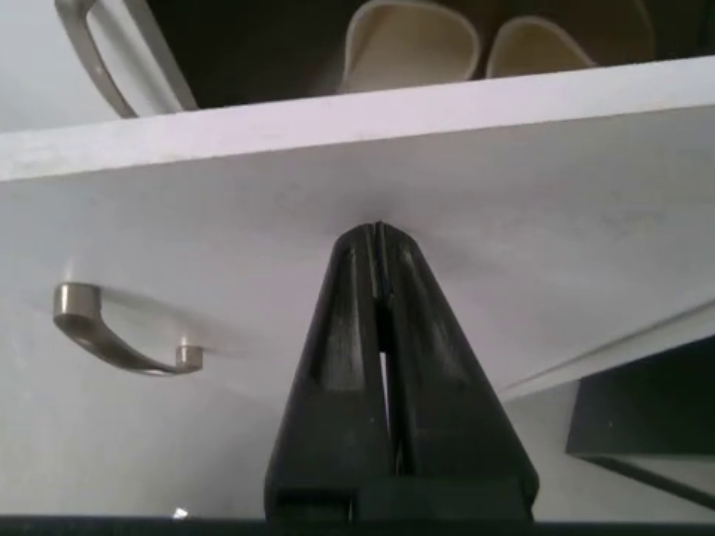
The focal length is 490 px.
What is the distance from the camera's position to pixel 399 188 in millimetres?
143

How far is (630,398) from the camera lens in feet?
2.360

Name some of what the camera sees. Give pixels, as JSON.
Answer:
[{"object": "door handle", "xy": [128, 341]}]

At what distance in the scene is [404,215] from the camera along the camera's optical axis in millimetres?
159

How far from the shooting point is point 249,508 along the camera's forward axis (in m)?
0.893

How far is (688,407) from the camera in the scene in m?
0.573

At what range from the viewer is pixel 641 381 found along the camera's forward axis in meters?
0.706

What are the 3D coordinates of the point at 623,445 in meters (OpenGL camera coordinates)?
(0.374, -0.251, -0.698)

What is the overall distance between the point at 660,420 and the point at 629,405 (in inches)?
3.82

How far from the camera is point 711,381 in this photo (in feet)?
1.801

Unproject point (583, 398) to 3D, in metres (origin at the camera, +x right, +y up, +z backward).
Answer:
(0.408, -0.236, -0.897)

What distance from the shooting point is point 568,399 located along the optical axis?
94.9cm
